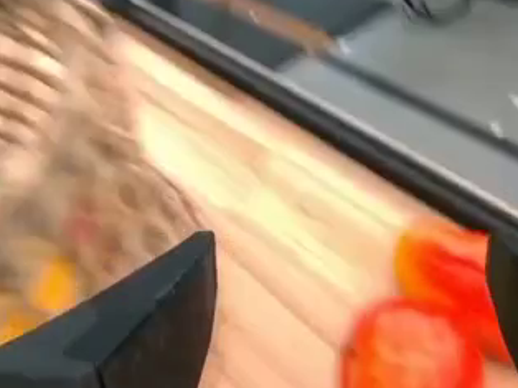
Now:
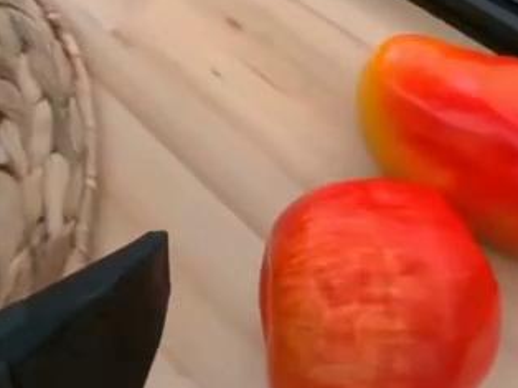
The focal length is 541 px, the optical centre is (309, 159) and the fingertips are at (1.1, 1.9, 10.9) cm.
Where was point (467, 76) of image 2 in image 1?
[460, 248]
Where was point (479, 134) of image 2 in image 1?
[467, 279]
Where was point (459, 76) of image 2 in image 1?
[456, 247]
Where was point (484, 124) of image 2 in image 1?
[469, 274]
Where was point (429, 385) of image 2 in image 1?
out of view
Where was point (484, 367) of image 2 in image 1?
out of view
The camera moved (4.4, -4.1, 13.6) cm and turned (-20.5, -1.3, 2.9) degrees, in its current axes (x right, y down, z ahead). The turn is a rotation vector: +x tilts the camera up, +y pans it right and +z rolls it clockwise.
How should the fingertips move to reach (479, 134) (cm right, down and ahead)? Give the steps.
Same point in image 1: (467, 279)
Lens distortion: small
With the camera's turn undone = (467, 279) rotated by (20.5, 1.3, -2.9) degrees = (480, 75)
Shift in y = 75 − 134 = -59 px
Pixels from centre = 75 − 159 = -84 px
Depth = (focal length × move down − pixels from centre × move ahead) / shift = (541 × (-4.1) − (-84) × 13.6) / (-59) = (-2218.1 − (-1142.4)) / (-59) = -1075.7 / (-59) = 18.2 cm
Right of the camera = (x − centre x) × depth / focal length = (479 − 309) × 18.2 / 541 = 5.7 cm
Down from the camera = (y − centre y) × depth / focal length = (134 − 159) × 18.2 / 541 = -0.8 cm
From the fingertips = (right, down, depth) − fingertips = (5.7, -0.8, 18.2) − (1.1, 1.9, 10.9) = (4.6, -2.7, 7.3) cm
Is that point where the fingertips would close? no
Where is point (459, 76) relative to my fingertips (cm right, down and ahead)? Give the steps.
Same point in image 1: (456, 247)
Lens distortion: small
With the camera's turn undone = (456, 247) rotated by (20.5, 1.3, -2.9) degrees = (470, 43)
Shift in y = 43 − 76 = -33 px
Pixels from centre = 43 − 159 = -116 px
Depth = (focal length × move down − pixels from centre × move ahead) / shift = (541 × (-4.1) − (-116) × 13.6) / (-33) = (-2218.1 − (-1577.6)) / (-33) = -640.5 / (-33) = 19.4 cm
Right of the camera = (x − centre x) × depth / focal length = (459 − 309) × 19.4 / 541 = 5.4 cm
Down from the camera = (y − centre y) × depth / focal length = (76 − 159) × 19.4 / 541 = -3.0 cm
From the fingertips = (right, down, depth) − fingertips = (5.4, -3.0, 19.4) − (1.1, 1.9, 10.9) = (4.3, -4.9, 8.5) cm
Is that point where the fingertips would close? no
